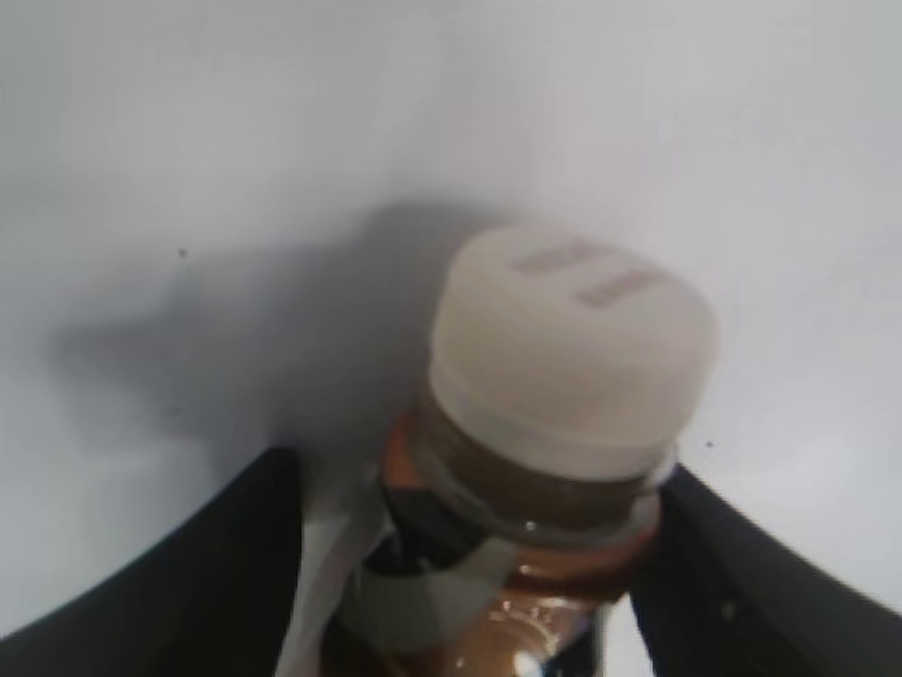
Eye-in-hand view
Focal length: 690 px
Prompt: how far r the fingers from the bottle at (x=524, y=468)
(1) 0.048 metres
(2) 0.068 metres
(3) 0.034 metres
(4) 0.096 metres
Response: 1

